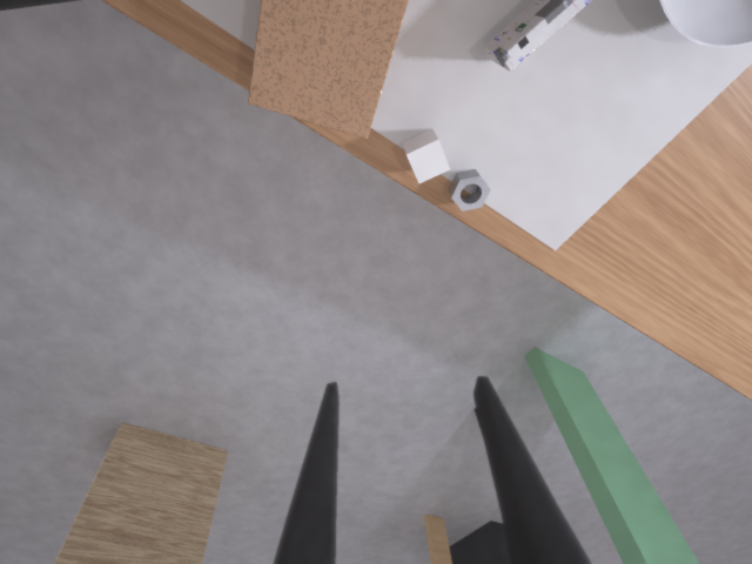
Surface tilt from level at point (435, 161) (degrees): 0
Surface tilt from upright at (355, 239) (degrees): 90
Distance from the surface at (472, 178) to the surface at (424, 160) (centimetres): 5.4
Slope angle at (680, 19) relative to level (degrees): 53
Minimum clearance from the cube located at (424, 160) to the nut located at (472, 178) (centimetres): 2.0
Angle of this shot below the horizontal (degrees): 53
